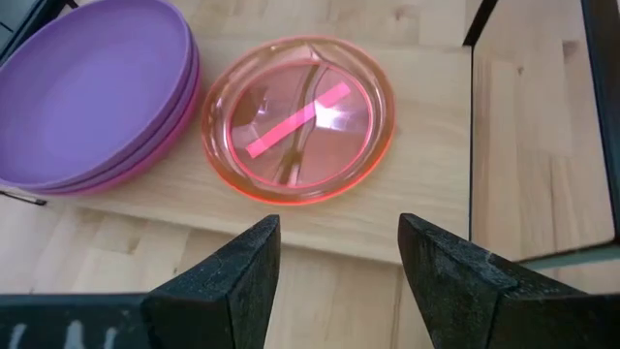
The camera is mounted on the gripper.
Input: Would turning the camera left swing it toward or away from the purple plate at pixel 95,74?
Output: Toward.
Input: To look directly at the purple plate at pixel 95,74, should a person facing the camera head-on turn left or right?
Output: Right.
